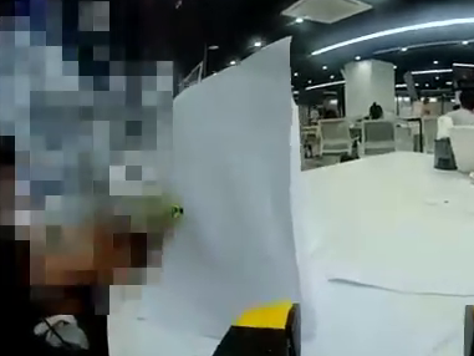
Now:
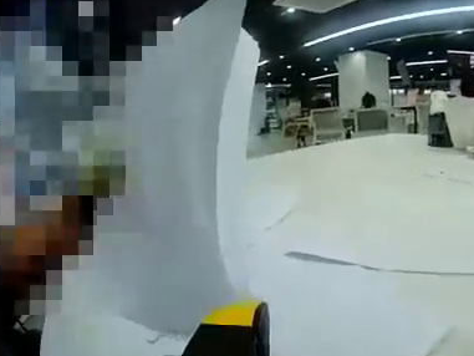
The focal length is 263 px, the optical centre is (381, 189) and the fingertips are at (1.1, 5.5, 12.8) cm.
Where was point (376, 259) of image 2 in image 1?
[385, 278]
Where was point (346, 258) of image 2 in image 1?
[362, 278]
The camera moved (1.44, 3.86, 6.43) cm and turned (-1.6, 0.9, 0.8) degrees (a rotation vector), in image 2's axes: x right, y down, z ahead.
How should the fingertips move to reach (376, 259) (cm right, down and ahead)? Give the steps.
Same point in image 1: (385, 278)
Lens distortion: too large to triangulate
Depth ≈ 20.8 cm
Right of the camera ≈ -0.4 cm
Down from the camera ≈ 5.7 cm
Offset = (right, down, depth) − fingertips = (-0.4, 5.7, 20.8) − (1.1, 5.5, 12.8) = (-1.5, 0.2, 8.0) cm
Would closing now pinch that exact spot? no
